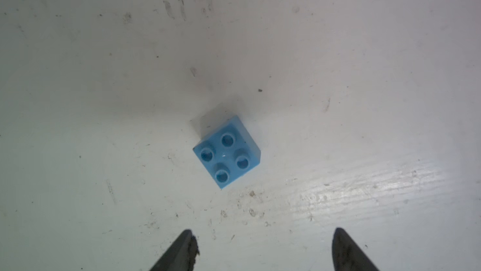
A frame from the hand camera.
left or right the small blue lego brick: left
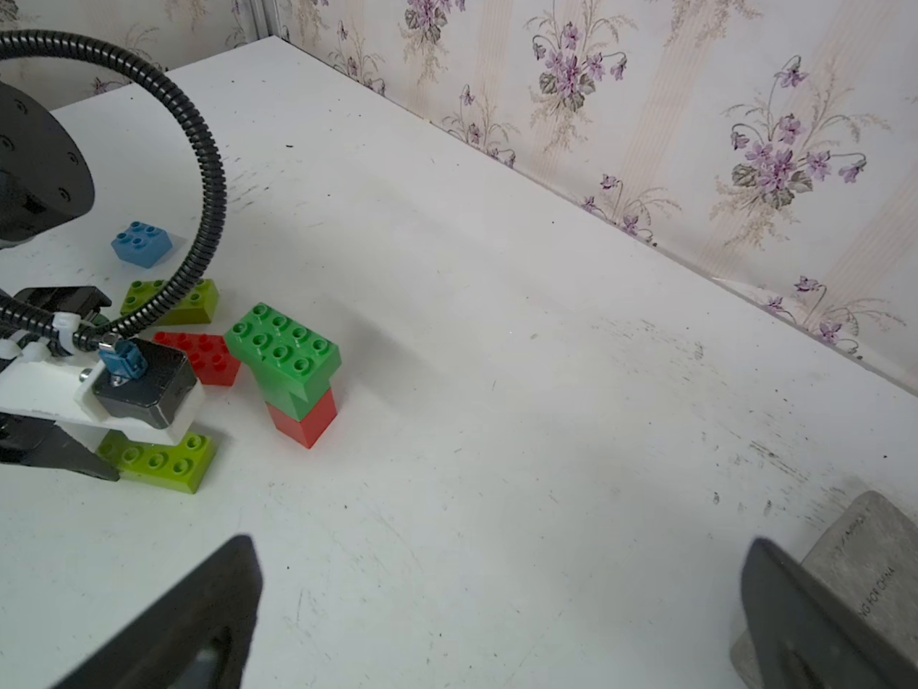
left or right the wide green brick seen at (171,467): left
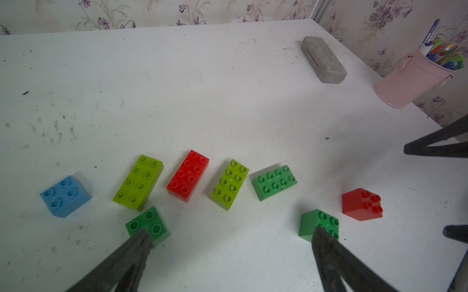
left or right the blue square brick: left
